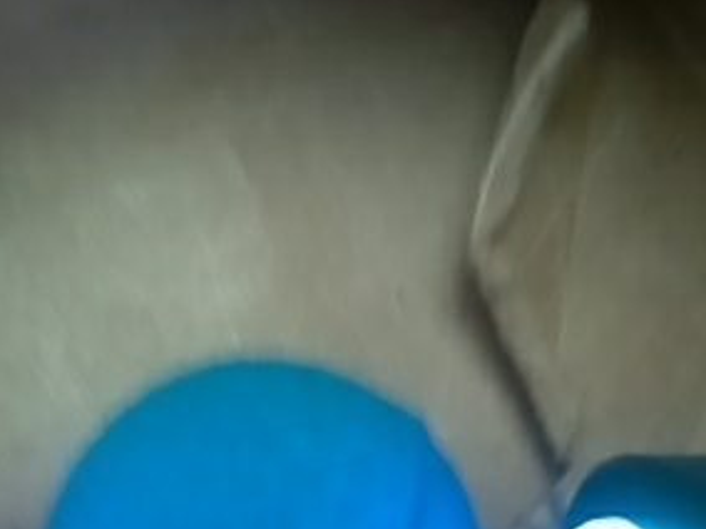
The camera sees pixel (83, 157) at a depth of 9.7 centimetres.
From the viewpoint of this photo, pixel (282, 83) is 10.6 centimetres away.
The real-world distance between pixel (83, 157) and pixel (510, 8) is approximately 6.2 centimetres.
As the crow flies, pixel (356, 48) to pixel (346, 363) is 4.2 centimetres.
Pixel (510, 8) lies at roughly 11.5 centimetres from the camera.
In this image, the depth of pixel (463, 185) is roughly 11.0 centimetres.
